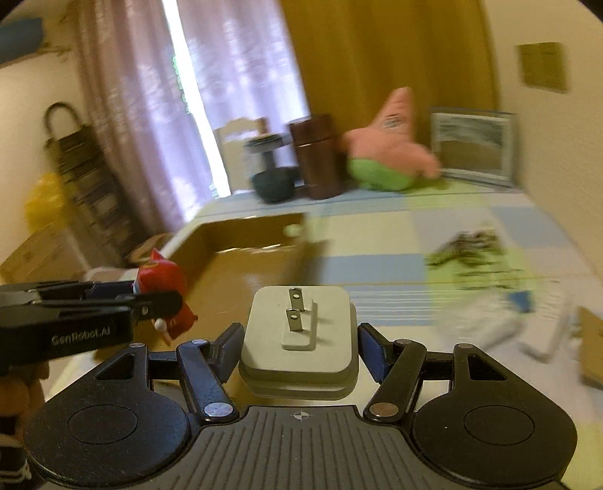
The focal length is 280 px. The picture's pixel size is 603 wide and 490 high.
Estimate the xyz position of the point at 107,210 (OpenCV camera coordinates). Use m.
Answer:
(-1.519, -0.386, 1.835)

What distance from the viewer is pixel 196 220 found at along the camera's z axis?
28.31 inches

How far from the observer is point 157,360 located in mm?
81

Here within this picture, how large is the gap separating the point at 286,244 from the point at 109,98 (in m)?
2.042

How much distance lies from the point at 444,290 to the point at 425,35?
1.912 ft

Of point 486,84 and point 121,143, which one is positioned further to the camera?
point 121,143

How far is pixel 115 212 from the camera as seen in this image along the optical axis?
1910 mm

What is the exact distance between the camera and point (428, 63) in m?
0.491

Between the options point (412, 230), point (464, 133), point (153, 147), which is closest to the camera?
point (412, 230)

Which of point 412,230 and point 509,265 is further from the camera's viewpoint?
point 412,230

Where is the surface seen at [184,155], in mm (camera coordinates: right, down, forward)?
(-748, -679, 1644)

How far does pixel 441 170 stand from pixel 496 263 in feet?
1.087

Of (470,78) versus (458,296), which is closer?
(458,296)

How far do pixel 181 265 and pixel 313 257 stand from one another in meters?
0.226

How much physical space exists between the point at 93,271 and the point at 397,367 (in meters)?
1.741

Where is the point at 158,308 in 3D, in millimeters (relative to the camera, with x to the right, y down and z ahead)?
(-94, 32, 170)

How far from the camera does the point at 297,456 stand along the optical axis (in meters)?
0.044

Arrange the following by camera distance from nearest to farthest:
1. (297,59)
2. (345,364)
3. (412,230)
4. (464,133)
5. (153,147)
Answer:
(345,364)
(412,230)
(464,133)
(297,59)
(153,147)

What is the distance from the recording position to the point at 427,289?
336 mm

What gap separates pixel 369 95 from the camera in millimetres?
575

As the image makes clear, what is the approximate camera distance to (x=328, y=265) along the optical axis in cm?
43.1

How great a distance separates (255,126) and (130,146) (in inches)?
44.44

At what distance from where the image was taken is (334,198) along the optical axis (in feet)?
2.075
